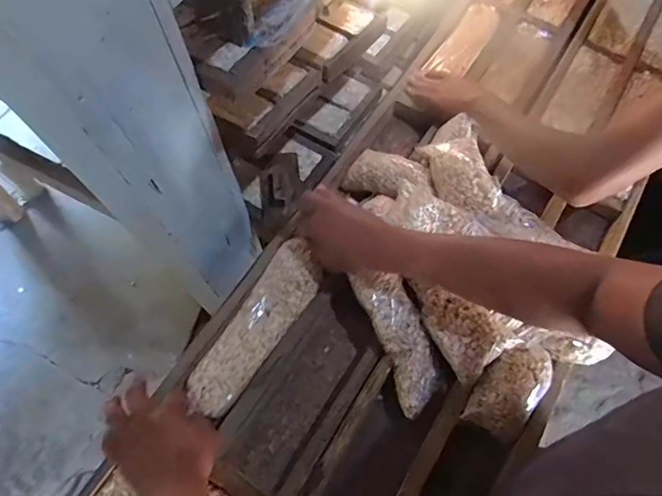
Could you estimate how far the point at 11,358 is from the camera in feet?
4.934

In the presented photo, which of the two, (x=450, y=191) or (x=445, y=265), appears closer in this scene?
(x=445, y=265)

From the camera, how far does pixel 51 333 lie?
5.108 ft

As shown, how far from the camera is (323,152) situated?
93.2 centimetres

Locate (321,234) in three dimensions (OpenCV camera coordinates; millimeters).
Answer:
(-11, -16, 541)

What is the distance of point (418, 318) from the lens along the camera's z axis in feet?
1.949

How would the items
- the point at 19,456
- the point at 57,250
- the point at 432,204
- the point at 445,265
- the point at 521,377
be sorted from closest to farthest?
the point at 445,265
the point at 521,377
the point at 432,204
the point at 19,456
the point at 57,250

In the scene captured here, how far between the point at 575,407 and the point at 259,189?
1.272 metres

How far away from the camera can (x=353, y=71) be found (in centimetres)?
104.0

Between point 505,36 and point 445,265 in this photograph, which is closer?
point 445,265

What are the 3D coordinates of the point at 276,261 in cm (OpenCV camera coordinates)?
(-7.7, 1.9, 63.1)

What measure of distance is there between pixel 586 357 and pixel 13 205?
76.56 inches

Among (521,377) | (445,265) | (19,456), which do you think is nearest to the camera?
(445,265)

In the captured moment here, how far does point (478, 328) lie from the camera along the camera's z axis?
0.556 m

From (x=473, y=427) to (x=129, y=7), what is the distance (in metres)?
0.597

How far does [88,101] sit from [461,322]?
0.479 m

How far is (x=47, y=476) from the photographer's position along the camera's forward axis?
1398 mm

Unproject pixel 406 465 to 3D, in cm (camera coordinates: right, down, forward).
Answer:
(9.9, 28.6, 57.6)

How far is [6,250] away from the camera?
69.28 inches

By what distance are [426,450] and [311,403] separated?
16.4 centimetres

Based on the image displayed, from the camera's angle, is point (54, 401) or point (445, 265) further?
point (54, 401)

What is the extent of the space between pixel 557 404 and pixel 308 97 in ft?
4.262

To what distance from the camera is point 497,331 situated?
55.2 cm
